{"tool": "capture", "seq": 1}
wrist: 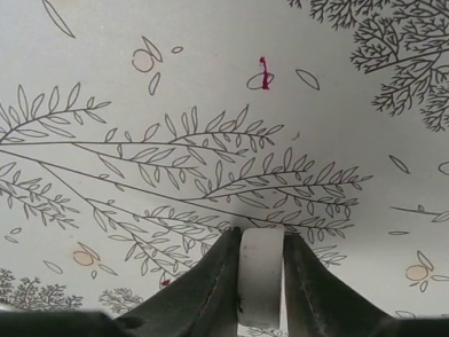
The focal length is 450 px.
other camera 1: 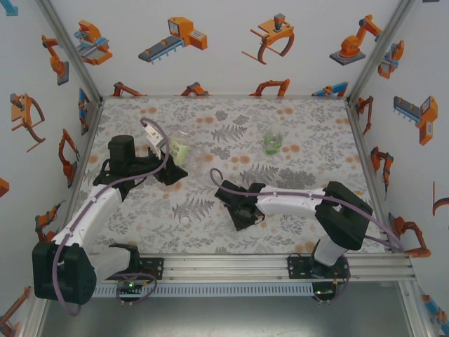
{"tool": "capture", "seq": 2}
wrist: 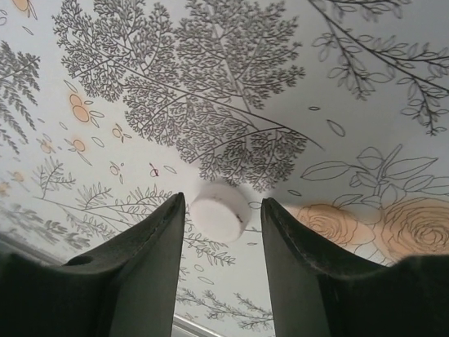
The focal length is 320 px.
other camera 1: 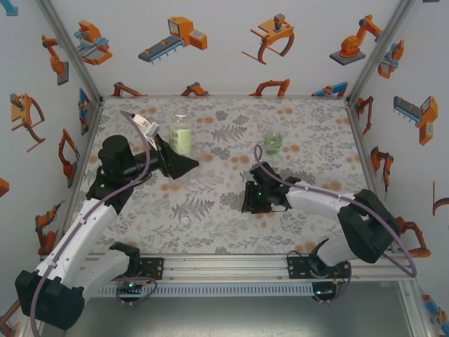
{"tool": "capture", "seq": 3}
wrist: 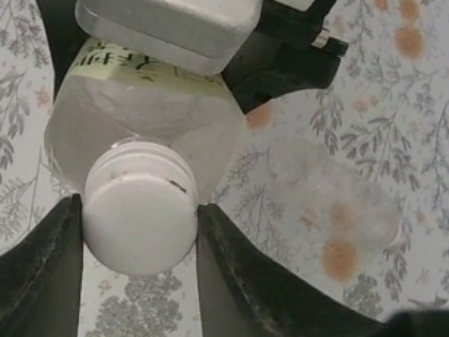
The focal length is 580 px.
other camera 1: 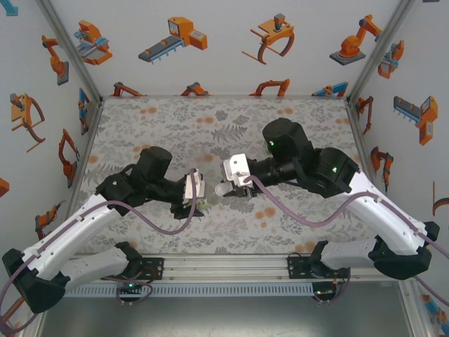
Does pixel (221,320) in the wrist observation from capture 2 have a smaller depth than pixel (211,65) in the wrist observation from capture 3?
nope

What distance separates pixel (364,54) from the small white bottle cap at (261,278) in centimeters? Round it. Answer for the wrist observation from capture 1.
7

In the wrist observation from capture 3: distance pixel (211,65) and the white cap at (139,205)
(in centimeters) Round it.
4

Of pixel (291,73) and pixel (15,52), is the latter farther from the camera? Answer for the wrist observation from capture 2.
yep

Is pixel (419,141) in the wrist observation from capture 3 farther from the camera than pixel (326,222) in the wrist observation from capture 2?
yep

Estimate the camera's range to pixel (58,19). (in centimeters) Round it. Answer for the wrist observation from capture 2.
15

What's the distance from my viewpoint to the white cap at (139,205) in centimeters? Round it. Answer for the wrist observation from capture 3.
14

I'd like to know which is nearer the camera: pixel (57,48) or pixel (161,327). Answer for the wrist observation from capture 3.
pixel (57,48)

